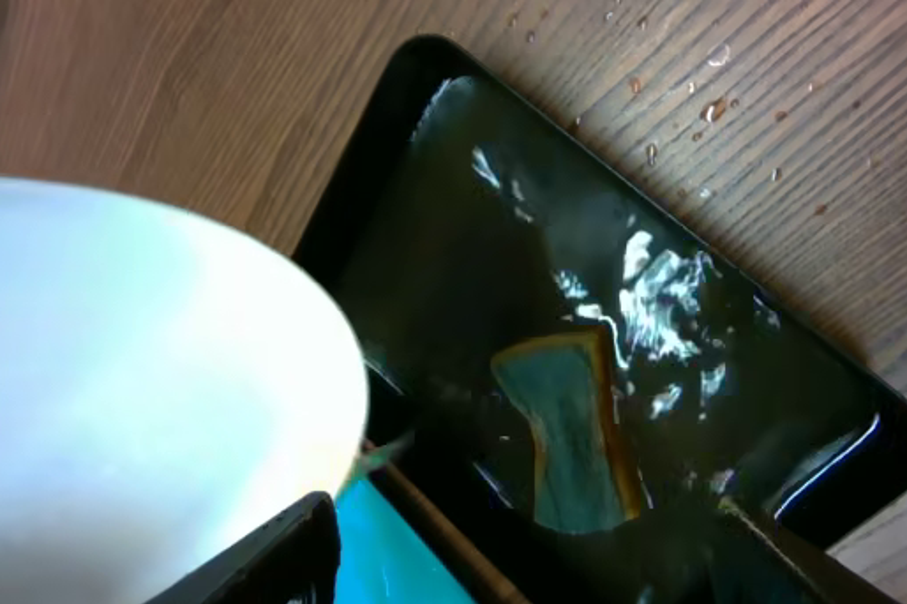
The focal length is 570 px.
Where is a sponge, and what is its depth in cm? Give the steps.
Location: (570, 433)
Opposite edges: (546, 336), (590, 533)
Size in the image = √((590 - 546)² + (533 - 336)²) = 202 px
Real size ≈ 10.7 cm
Depth = focal length × real size / size in the image = 570 × 10.7 / 202 = 30.2 cm
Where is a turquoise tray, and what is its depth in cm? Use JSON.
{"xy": [404, 566], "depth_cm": 36.0}
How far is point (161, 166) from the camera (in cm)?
38.4
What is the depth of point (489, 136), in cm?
28.0
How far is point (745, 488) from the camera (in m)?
0.262
